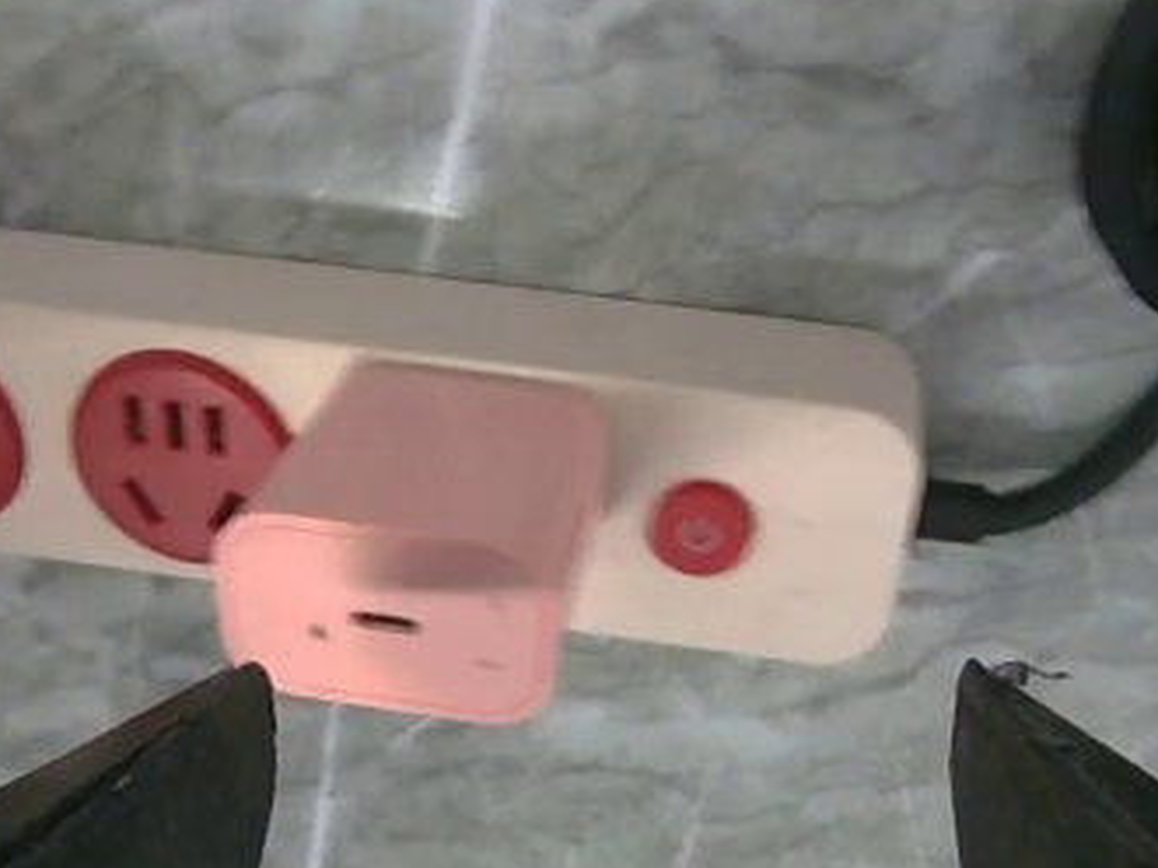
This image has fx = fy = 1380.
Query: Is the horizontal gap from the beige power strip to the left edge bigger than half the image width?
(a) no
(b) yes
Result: b
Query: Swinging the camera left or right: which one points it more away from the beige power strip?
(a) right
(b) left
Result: b
